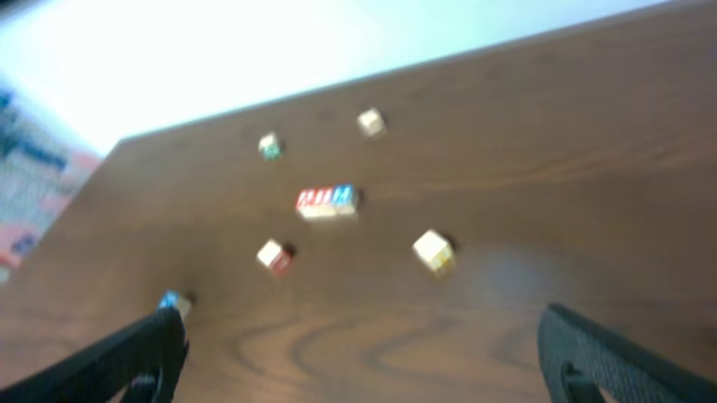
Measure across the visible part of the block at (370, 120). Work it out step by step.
Physical size ≈ 4.8 cm
Opposite edges: (365, 111), (378, 136)
Size in the image = √((378 − 365)² + (136 − 111)²) = 28 px
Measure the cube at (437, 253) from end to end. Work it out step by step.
Physical size ≈ 5.0 cm
Opposite edges: (421, 237), (449, 265)
Size in the image = √((449 − 421)² + (265 − 237)²) = 40 px
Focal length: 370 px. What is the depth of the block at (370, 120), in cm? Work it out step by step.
Distance = focal length × physical size ÷ size in the image = 370 × 4.8 ÷ 28 = 63.4 cm
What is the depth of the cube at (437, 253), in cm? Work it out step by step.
Distance = focal length × physical size ÷ size in the image = 370 × 5.0 ÷ 40 = 46.2 cm
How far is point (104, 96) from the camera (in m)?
1.027
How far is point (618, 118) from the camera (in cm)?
47.4
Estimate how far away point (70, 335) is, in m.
0.612
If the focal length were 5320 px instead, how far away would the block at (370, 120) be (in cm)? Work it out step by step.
Distance = focal length × physical size ÷ size in the image = 5320 × 4.8 ÷ 28 = 912.0 cm
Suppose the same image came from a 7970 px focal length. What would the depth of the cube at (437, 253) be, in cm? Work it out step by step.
Distance = focal length × physical size ÷ size in the image = 7970 × 5.0 ÷ 40 = 996.2 cm
